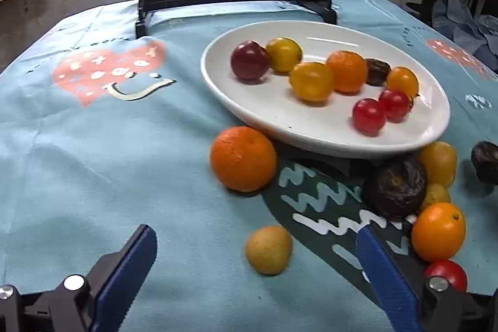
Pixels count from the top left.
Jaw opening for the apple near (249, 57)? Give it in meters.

approx. 0.038 m

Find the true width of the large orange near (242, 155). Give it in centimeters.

approx. 4.3 cm

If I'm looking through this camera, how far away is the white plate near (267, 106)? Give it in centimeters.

approx. 24.3 cm

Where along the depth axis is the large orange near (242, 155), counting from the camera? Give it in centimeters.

approx. 16.9 cm

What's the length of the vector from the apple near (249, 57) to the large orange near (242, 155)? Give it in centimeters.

approx. 12.1 cm

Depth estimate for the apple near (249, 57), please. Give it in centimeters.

approx. 25.0 cm

